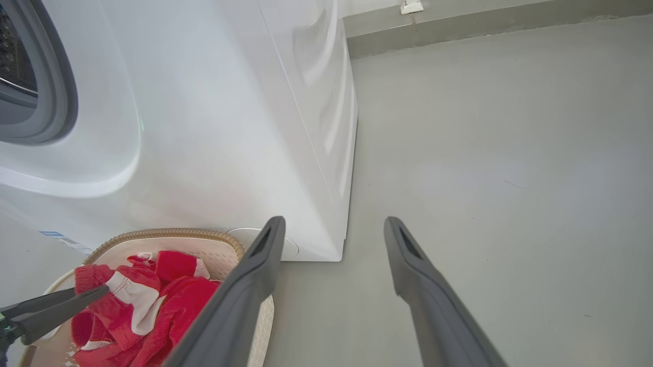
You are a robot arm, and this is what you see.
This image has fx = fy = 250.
How distant is the spot at pixel x=519, y=24 from the basket near x=169, y=235? about 1047 millimeters
Tell me the distance from the viewpoint to the wall skirting near x=484, y=23. about 747 millimeters
What distance is the spot at pixel x=219, y=206 from the camera at? about 286 millimeters
Give the 3D distance separating the wall skirting near x=484, y=23 and the spot at pixel x=113, y=161. about 977 millimeters
Using depth, how far is the spot at pixel x=318, y=185 from the spot at pixel x=157, y=105? about 164 millimeters
